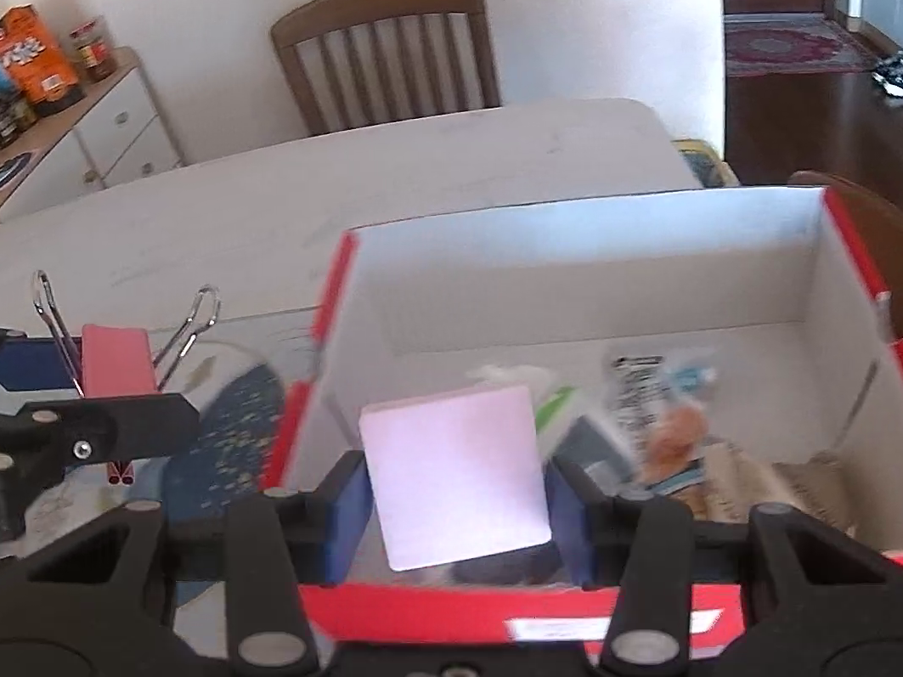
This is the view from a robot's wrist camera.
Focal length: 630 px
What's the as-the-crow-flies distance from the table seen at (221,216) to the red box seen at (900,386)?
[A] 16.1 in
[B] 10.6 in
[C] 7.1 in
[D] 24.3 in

D

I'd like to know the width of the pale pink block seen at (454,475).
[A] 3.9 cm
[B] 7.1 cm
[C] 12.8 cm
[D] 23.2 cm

A

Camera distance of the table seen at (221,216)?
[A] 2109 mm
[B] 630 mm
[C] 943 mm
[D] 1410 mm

B

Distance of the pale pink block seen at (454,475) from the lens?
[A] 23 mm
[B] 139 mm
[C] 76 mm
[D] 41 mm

B

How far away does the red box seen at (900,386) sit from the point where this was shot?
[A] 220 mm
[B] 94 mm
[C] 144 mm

A

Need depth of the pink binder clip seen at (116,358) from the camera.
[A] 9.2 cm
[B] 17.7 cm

B

